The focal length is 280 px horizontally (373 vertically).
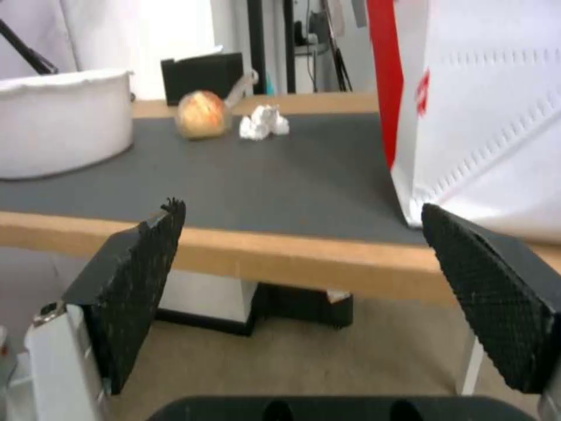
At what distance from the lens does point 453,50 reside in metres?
0.206

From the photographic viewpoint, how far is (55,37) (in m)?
0.963

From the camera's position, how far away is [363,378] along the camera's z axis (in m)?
1.038

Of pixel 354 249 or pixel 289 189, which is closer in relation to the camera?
pixel 354 249

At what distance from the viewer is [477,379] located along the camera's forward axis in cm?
97.7

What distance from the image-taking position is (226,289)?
1.186 m

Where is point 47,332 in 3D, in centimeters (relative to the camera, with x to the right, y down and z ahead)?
(-5.5, 2.2, 6.7)

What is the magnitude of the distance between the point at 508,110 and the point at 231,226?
0.235 m

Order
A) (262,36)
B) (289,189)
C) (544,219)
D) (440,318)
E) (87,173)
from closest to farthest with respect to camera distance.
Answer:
(544,219) → (289,189) → (87,173) → (262,36) → (440,318)

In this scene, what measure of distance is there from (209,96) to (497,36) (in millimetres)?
415

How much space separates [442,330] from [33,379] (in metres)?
1.363

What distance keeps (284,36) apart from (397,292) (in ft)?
4.850

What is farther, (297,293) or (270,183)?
(297,293)

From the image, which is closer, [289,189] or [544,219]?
[544,219]

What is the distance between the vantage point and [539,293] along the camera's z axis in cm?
7.0

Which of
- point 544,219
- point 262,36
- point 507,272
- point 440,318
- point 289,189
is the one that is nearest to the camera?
point 507,272

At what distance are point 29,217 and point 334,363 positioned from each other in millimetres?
1004

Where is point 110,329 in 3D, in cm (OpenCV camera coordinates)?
(-4.6, 2.5, 7.6)

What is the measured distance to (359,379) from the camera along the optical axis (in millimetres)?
1036

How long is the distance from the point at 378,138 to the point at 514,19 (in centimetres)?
25.6

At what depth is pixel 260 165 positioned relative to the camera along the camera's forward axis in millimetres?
396

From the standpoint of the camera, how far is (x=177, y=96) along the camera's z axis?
2.695 ft

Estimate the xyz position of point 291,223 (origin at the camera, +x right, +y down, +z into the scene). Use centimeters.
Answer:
(1.0, 1.1, 27.6)
